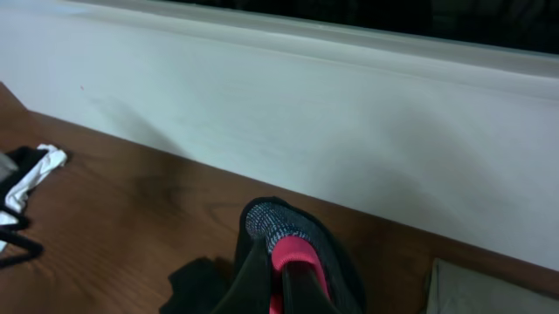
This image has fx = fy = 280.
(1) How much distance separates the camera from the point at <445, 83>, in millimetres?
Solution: 353
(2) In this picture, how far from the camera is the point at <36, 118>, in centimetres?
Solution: 87.1
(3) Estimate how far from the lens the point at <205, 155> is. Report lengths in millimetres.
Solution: 698
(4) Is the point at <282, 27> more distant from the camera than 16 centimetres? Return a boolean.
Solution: true
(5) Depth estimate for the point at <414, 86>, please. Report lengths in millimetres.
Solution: 371
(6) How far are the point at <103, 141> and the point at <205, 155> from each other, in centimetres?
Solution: 33.0
